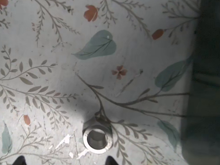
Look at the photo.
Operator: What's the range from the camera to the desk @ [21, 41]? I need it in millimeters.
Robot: 114 millimeters.
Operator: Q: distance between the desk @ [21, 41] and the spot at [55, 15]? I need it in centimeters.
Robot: 3.6 centimeters.
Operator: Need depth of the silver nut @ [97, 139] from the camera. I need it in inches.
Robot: 5.0 inches.
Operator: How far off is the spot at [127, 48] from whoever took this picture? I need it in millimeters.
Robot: 126 millimeters.
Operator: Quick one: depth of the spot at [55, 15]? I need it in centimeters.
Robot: 11.5 centimeters.
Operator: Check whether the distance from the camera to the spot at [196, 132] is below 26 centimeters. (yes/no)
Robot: Yes.
